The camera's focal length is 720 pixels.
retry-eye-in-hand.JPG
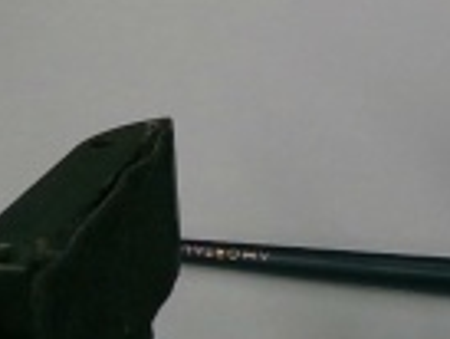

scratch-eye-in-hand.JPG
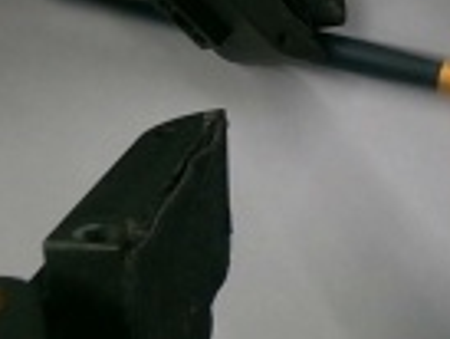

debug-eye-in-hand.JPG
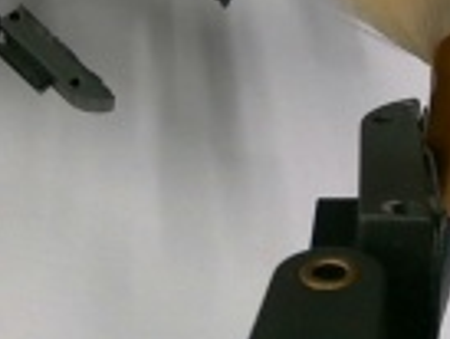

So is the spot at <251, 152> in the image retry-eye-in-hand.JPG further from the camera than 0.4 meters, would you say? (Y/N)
N
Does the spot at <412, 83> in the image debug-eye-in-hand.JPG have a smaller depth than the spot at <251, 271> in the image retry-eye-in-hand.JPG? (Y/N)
N
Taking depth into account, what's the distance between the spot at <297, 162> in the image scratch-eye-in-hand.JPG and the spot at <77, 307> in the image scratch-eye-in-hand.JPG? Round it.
Roughly 0.09 meters
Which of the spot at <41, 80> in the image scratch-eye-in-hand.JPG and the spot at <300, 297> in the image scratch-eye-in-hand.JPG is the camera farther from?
The spot at <41, 80> in the image scratch-eye-in-hand.JPG
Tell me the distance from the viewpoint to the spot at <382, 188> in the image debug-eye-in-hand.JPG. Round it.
Roughly 0.08 meters
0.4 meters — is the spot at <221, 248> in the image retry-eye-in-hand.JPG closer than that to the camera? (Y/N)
Y
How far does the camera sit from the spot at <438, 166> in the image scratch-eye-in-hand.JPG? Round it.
Roughly 0.15 meters
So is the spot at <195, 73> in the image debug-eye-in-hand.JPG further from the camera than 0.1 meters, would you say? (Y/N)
Y
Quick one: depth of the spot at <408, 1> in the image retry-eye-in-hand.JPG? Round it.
Roughly 0.21 meters
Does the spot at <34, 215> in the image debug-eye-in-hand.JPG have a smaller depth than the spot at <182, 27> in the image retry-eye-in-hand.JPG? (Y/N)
N
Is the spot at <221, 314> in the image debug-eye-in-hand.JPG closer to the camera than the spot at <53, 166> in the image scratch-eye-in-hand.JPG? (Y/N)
N
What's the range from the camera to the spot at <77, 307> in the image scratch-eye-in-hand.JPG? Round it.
Roughly 0.07 meters
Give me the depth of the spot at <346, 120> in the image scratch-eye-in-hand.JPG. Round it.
Roughly 0.16 meters
